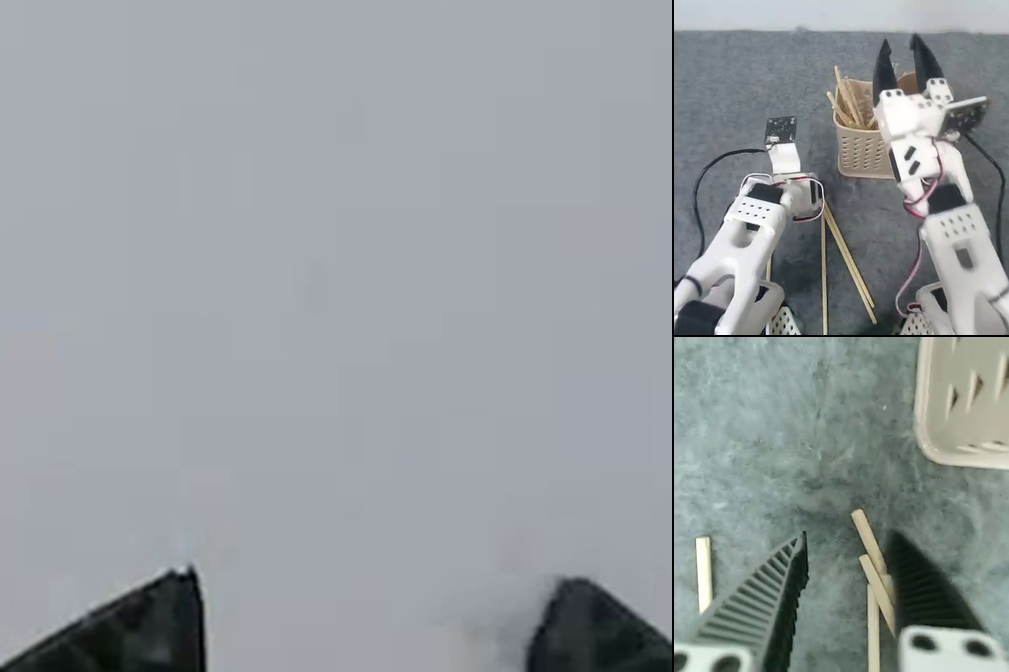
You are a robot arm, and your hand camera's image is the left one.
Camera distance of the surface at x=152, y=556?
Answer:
Roughly 429 mm from the viewpoint.
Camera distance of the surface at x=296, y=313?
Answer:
Roughly 400 mm from the viewpoint.
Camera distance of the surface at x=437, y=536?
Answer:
Roughly 405 mm from the viewpoint.
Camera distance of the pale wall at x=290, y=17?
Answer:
Roughly 381 mm from the viewpoint.
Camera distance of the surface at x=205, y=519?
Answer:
Roughly 422 mm from the viewpoint.
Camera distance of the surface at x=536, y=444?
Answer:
Roughly 392 mm from the viewpoint.
